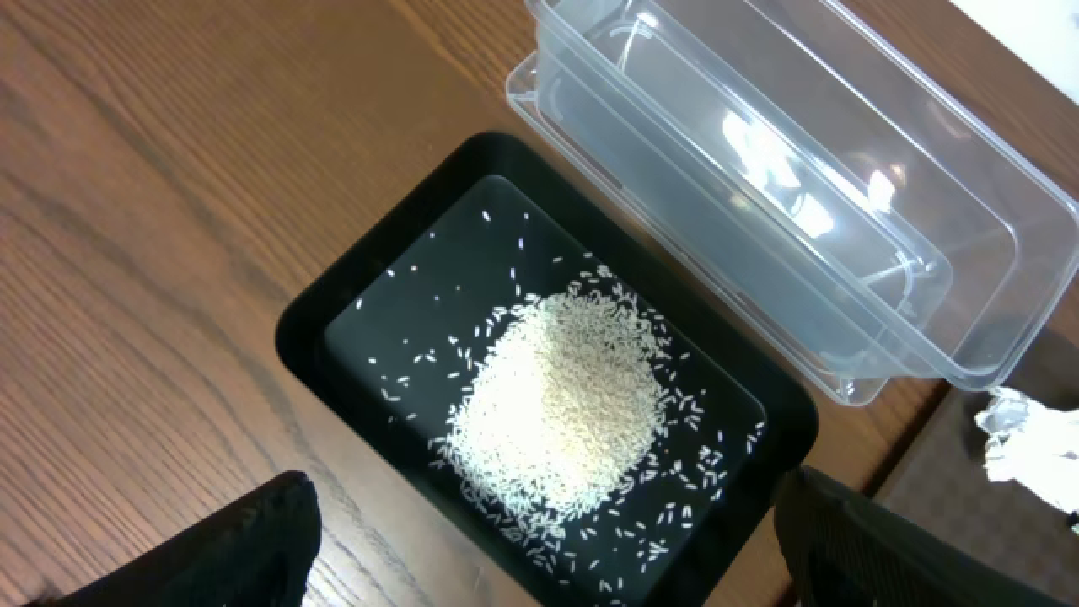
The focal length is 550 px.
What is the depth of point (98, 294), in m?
0.32
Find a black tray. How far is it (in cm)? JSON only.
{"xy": [365, 309], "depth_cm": 33.6}
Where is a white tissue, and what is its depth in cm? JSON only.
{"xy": [1032, 445], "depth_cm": 34.0}
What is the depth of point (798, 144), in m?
0.39
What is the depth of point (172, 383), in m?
0.32
